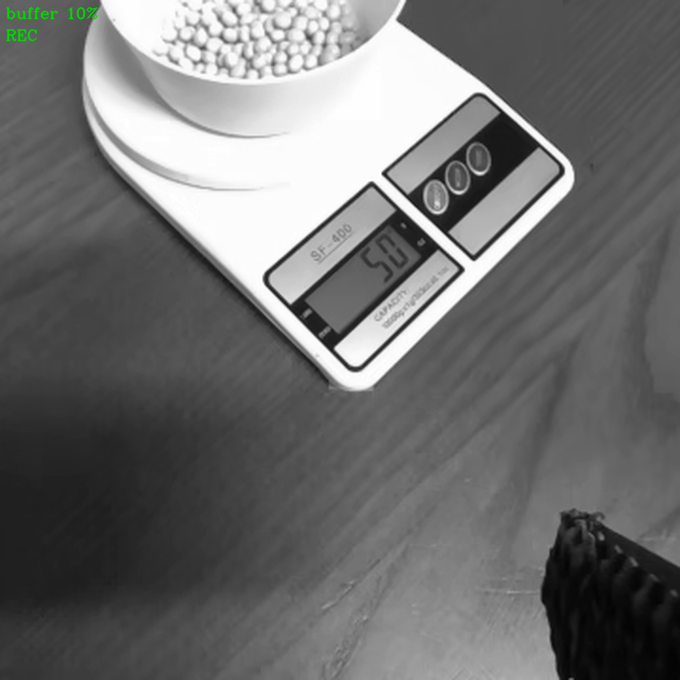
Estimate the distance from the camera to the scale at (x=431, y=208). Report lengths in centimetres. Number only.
26.3
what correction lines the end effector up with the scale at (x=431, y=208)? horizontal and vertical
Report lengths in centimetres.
7.2 to the right / 0.8 up
